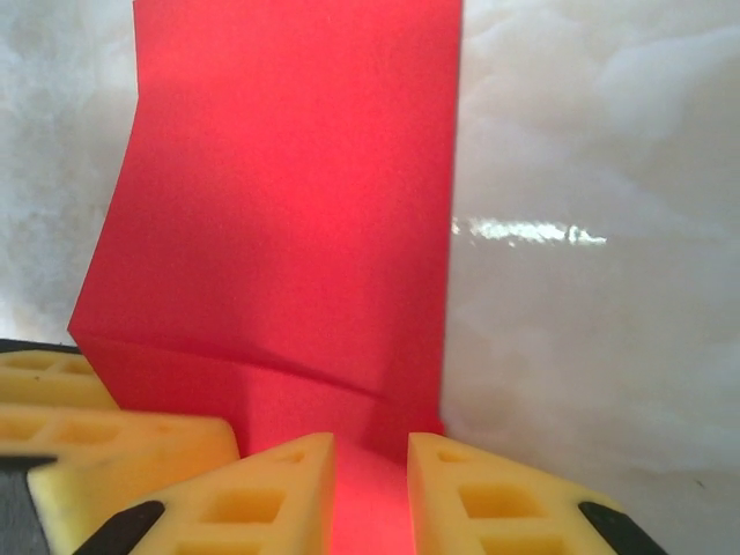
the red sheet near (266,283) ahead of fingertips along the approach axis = 2.9 cm
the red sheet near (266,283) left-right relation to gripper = left
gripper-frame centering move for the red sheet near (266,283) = left 2.5 cm, then up 2.5 cm
